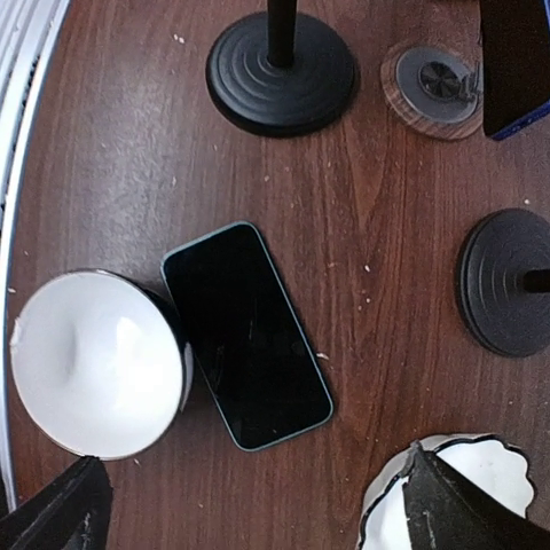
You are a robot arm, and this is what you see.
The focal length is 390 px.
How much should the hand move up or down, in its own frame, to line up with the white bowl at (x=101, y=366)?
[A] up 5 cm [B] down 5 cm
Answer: [B] down 5 cm
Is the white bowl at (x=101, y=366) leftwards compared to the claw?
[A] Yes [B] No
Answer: [A] Yes
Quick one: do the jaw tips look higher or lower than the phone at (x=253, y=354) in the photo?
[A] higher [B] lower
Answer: [B] lower
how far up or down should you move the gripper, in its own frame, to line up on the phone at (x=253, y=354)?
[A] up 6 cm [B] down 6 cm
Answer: [B] down 6 cm
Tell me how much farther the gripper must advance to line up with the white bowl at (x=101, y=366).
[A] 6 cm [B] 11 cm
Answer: [B] 11 cm
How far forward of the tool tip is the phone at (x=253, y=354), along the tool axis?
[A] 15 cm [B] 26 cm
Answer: [A] 15 cm
